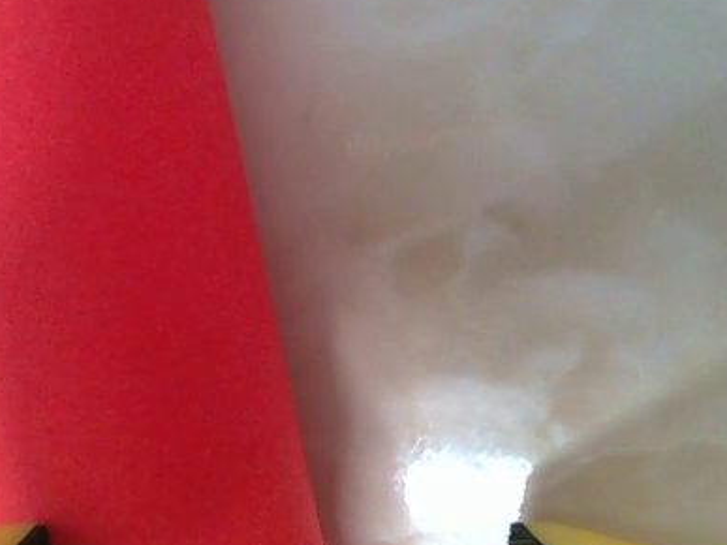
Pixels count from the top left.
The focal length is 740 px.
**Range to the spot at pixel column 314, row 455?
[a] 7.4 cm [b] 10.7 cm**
b

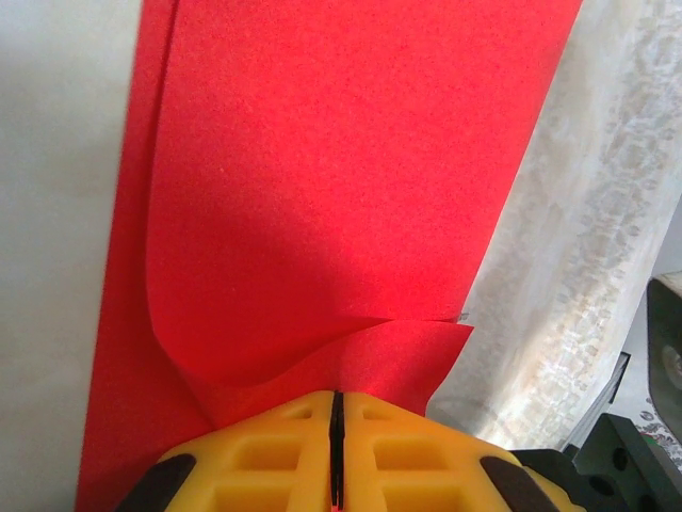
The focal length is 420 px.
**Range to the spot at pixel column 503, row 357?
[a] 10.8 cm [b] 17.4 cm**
b

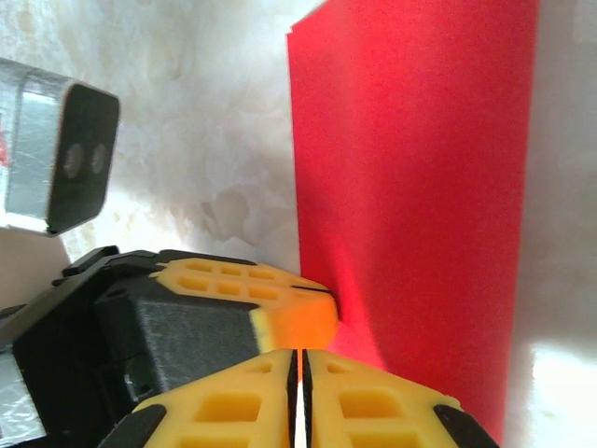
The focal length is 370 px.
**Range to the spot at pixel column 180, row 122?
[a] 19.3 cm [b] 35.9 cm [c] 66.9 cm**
a

